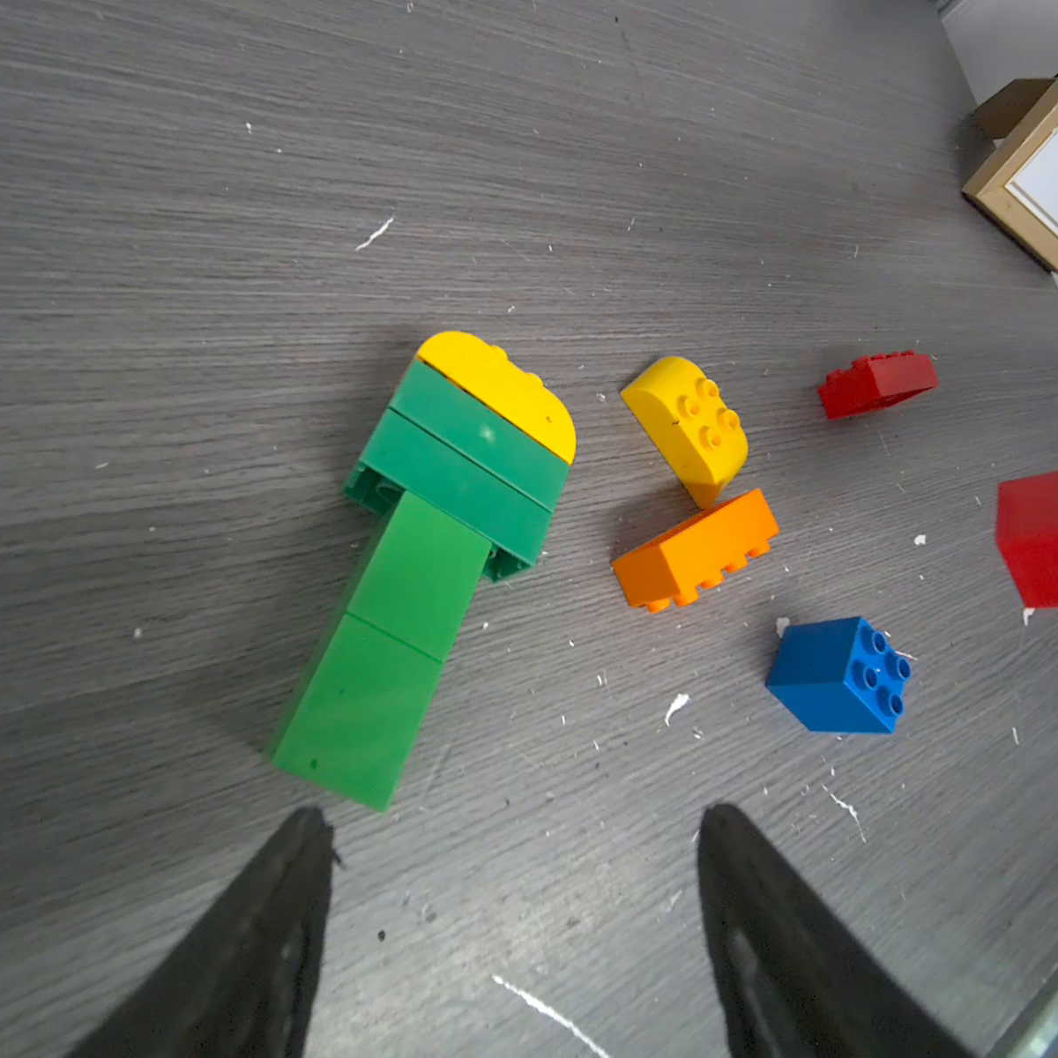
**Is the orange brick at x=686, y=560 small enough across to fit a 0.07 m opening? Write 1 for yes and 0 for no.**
1

